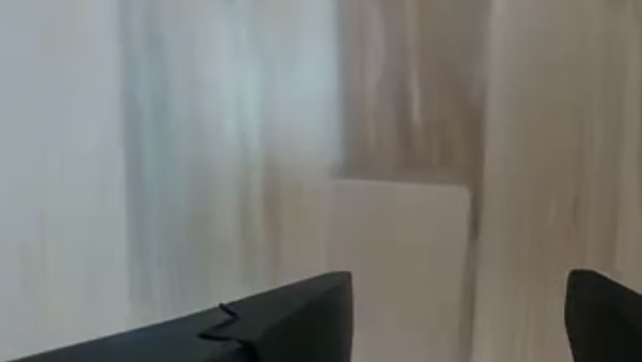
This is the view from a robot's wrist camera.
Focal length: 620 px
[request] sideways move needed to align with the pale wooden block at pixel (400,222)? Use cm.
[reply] Probably 1.1 centimeters to the left.
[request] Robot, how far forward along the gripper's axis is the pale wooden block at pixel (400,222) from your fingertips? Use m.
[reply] The pale wooden block at pixel (400,222): 0.042 meters.
